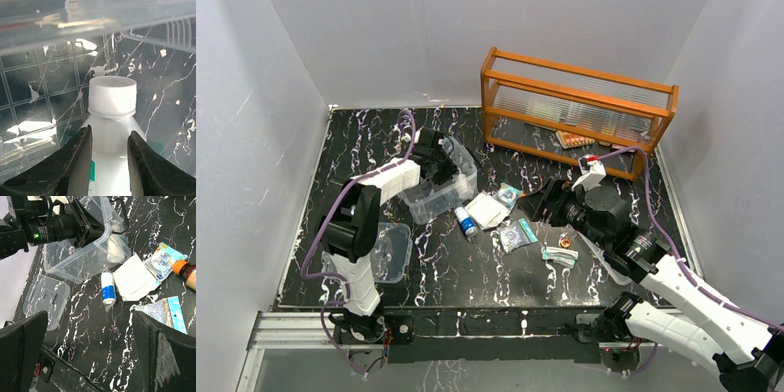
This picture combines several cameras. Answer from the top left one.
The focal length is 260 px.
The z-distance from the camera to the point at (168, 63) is 20.4 cm.
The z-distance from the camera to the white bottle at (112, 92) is 14.4 cm.
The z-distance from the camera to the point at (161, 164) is 9.2 cm.
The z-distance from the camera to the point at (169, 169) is 8.7 cm.
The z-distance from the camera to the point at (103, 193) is 15.9 cm.
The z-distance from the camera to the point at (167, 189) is 6.7 cm.
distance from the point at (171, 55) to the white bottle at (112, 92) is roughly 8.3 cm
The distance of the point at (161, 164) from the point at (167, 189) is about 2.5 cm.
